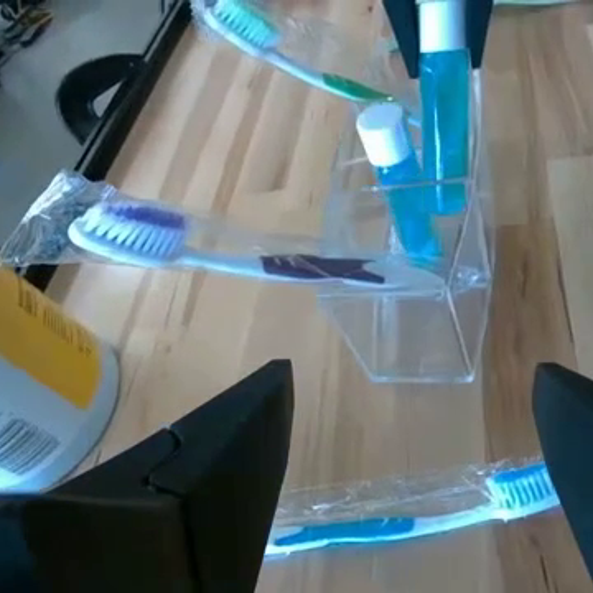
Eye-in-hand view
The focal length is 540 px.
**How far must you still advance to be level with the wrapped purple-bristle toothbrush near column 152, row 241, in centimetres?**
7 centimetres.

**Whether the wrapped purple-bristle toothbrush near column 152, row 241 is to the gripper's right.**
Nope.

